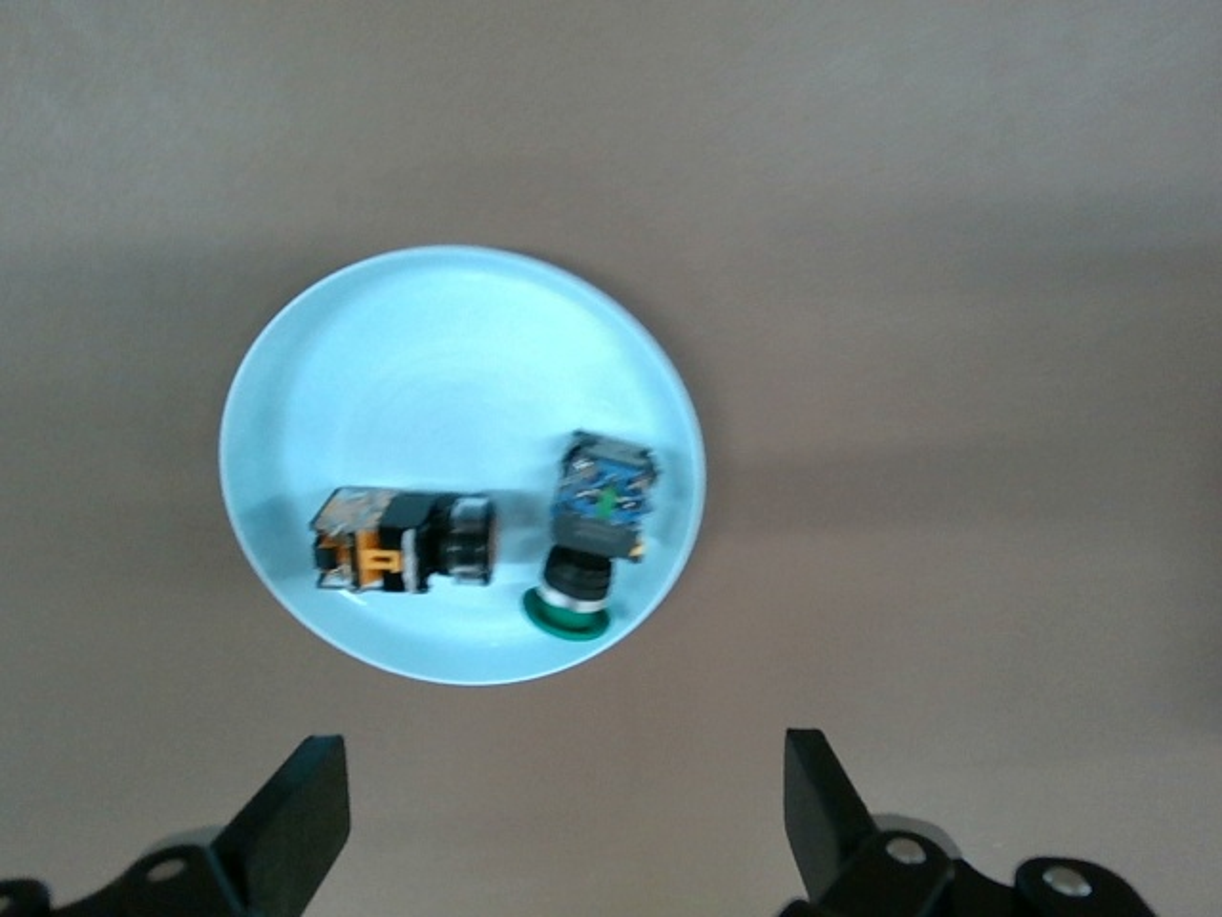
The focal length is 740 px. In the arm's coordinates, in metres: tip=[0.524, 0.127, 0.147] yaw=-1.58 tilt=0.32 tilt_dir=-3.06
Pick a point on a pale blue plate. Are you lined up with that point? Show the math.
Pale blue plate: at (380, 365)
Spot straight below the gripper: (578, 501)
Gap right in the image ≈ -0.074 m
Gap up in the image ≈ 0.047 m
Image right, in the arm's axes = (cos(yaw), sin(yaw)) = (cos(-1.58), sin(-1.58)) = (-0.009, -1.000)
Image up, in the arm's axes = (-sin(yaw), cos(yaw)) = (1.000, -0.009)
Move = gap right × image right + gap up × image up = -0.074 × (-0.009, -1.000) + 0.047 × (1.000, -0.009) = (0.048, 0.074) m
New position = tip + move = (0.524, 0.127) + (0.048, 0.074) = (0.572, 0.201) m
Distance to move = √(0.048² + 0.074²) = 0.088 m
Lined up (within 0.02 m)? 0.088 ≥ 0.02, so no
